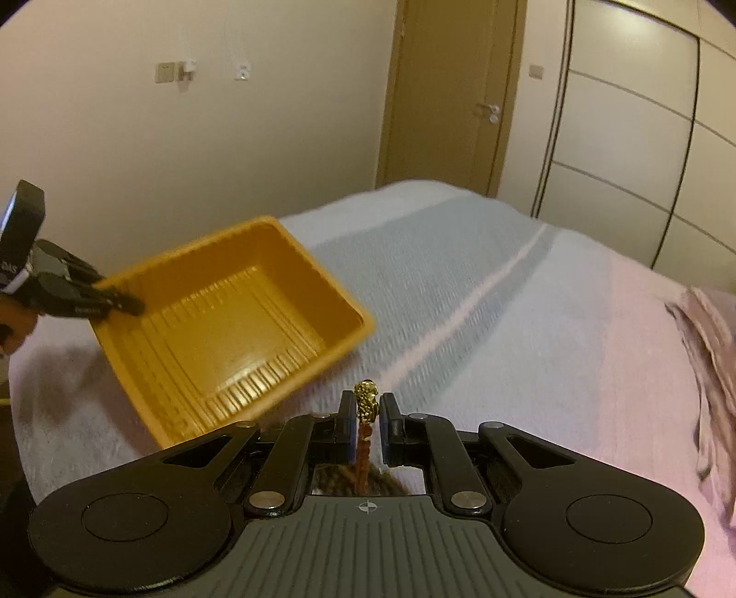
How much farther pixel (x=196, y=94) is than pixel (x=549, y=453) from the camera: 103.7 centimeters.
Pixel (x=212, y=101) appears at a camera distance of 118.6 centimeters.
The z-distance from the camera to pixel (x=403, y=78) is 196.7 centimeters.
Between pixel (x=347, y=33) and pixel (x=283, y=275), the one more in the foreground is pixel (x=283, y=275).
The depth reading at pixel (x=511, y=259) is 78.3 centimeters.
